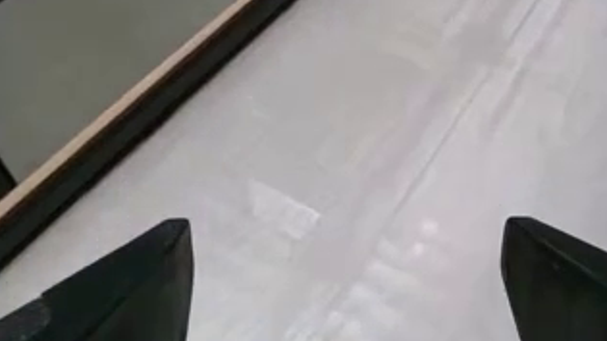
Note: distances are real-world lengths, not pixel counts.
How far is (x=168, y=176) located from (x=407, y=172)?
0.560 feet

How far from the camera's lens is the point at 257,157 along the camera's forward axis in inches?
17.93

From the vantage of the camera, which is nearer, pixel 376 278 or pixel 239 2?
pixel 376 278

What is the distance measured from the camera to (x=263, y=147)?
0.462 metres

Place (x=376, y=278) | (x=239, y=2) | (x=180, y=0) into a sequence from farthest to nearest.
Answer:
(x=180, y=0)
(x=239, y=2)
(x=376, y=278)

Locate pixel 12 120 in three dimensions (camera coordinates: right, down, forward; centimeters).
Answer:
(-60.5, -10.5, 127.4)

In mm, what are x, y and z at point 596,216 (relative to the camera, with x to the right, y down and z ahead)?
(201, 31, 434)

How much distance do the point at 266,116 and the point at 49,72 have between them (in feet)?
3.399

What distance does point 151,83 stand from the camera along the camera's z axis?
1.524 ft

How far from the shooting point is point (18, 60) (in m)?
1.363

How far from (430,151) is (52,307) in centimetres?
41.1

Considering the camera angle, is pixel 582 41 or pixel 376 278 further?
pixel 582 41

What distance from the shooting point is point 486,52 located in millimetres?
524

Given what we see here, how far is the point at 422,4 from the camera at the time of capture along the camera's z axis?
1.828 ft

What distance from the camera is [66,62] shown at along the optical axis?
4.478 ft

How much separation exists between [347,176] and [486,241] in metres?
0.104

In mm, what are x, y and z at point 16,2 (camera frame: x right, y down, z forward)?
(-696, -407, 1468)

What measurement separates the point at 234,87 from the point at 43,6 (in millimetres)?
1176

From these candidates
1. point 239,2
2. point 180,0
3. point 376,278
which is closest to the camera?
point 376,278

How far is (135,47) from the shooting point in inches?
55.06

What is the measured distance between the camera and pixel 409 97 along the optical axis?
49.4 cm

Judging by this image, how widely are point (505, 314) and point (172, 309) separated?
0.337 meters
